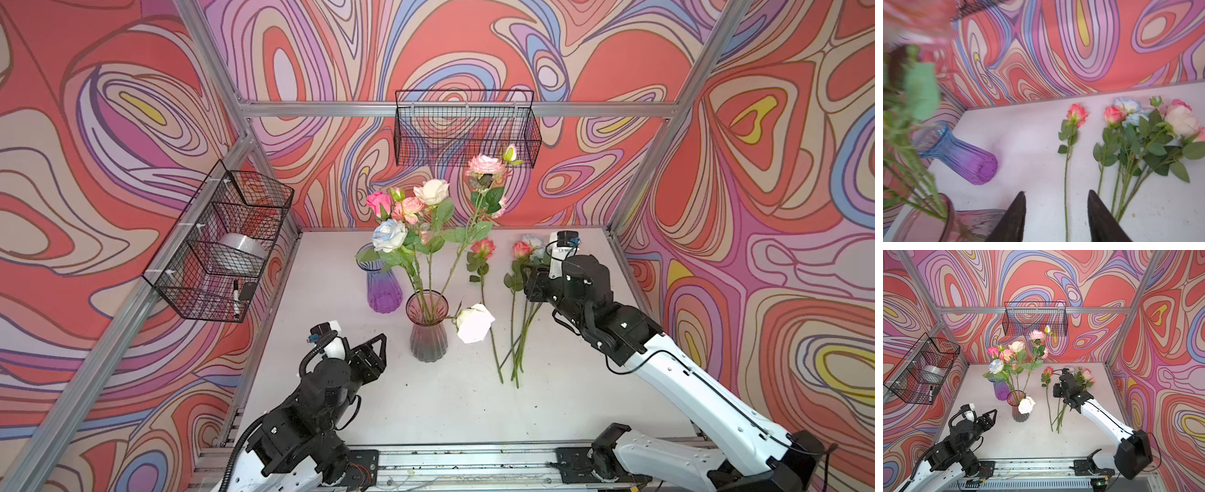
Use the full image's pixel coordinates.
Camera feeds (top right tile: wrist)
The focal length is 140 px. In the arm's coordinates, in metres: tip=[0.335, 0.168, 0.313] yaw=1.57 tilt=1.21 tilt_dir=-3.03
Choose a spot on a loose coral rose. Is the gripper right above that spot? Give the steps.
Loose coral rose: at (1076, 115)
Spot straight below the gripper: (1091, 232)
Offset right in the picture ≈ 0.010 m (measured parallel to the ground, though from here the point appears left of the landing spot)
Offset up in the picture ≈ 0.300 m
Picture right, in the arm's axes = (cos(yaw), sin(yaw)) = (cos(1.57), sin(1.57)) = (0.001, 1.000)
Picture up, in the arm's axes = (-sin(yaw), cos(yaw)) = (-1.000, 0.001)
Move = offset right × picture right + offset up × picture up = 0.010 × (0.001, 1.000) + 0.300 × (-1.000, 0.001) = (-0.300, 0.010) m
New position = tip + move = (0.335, 0.168) + (-0.300, 0.010) = (0.035, 0.178) m
Length of the move = √((-0.300)² + 0.010²) = 0.300 m
Lined up (within 0.02 m)? 0.300 ≥ 0.02, so no
